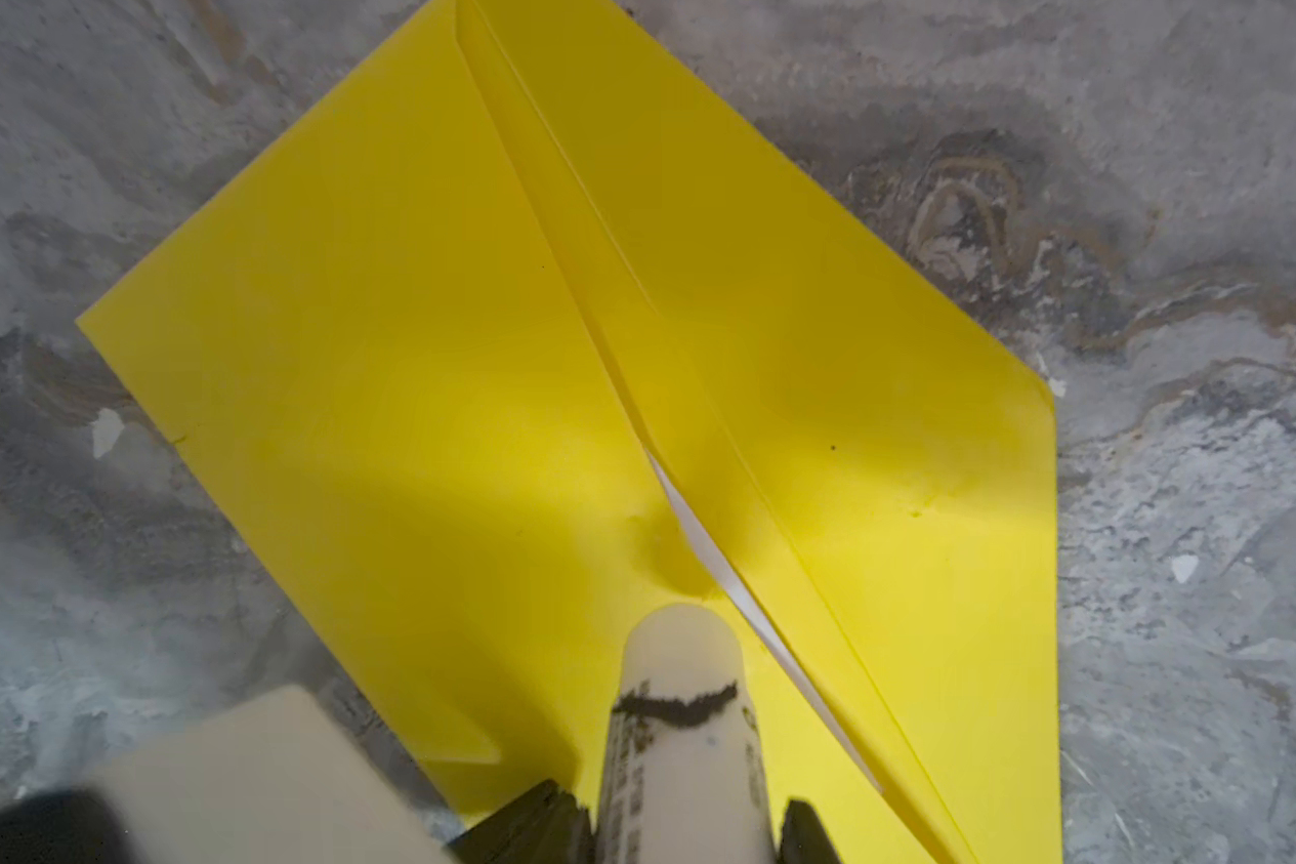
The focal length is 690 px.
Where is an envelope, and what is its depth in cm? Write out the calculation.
Location: (517, 353)
Endpoints: (408, 748), (915, 272)
Size in the image = √((915 - 408)² + (748 - 272)²) = 695 px
Actual size ≈ 15.7 cm
Depth = focal length · actual size / size in the image = 690 · 15.7 / 695 = 15.6 cm
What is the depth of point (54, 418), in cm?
15.9
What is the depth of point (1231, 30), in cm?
11.6
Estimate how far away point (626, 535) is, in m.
0.15
